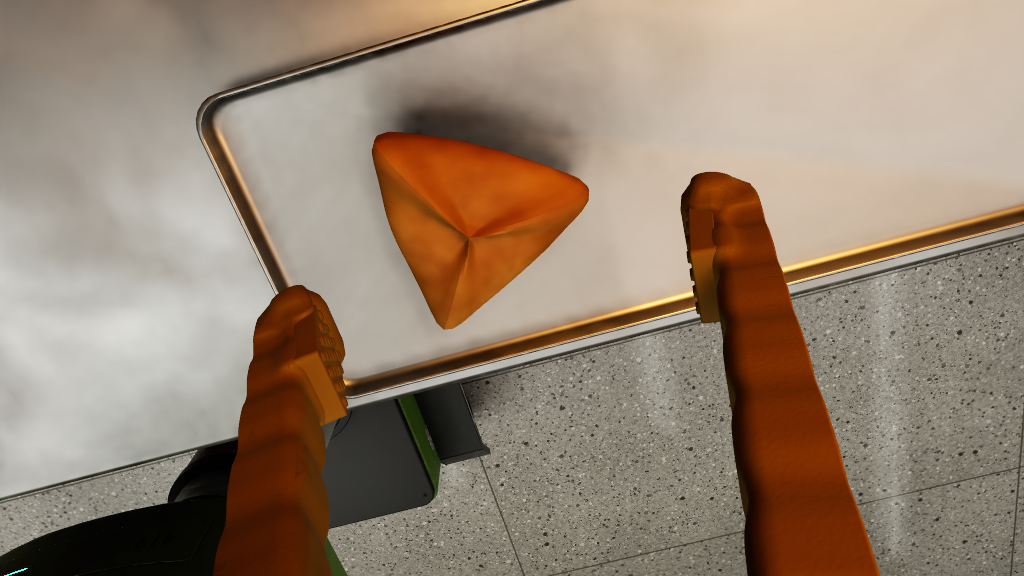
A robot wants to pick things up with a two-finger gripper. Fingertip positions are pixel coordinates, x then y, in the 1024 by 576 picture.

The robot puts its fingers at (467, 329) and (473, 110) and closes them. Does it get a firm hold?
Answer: Yes

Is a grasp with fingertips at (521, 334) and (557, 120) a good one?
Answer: No

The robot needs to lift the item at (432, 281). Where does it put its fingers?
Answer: [[430, 102], [502, 305]]

